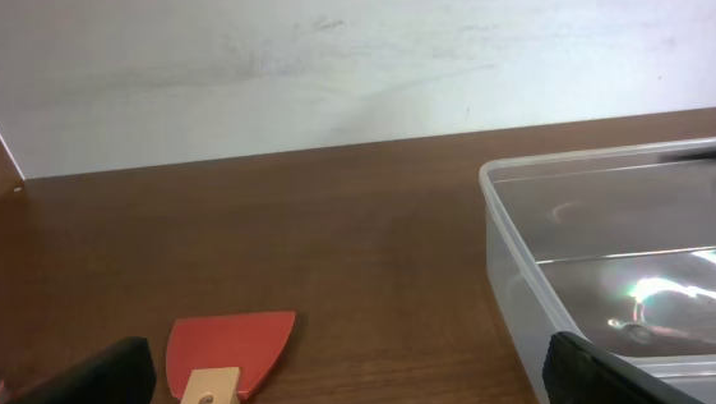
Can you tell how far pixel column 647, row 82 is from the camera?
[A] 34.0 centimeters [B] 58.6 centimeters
B
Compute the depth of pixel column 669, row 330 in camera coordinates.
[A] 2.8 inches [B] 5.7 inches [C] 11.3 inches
C
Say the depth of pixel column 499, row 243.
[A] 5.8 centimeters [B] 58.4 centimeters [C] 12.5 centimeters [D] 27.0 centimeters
D
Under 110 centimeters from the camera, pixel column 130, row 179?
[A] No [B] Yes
B
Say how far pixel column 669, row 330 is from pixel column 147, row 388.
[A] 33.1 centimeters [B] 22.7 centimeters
A
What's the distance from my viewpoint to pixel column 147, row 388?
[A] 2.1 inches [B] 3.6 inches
B
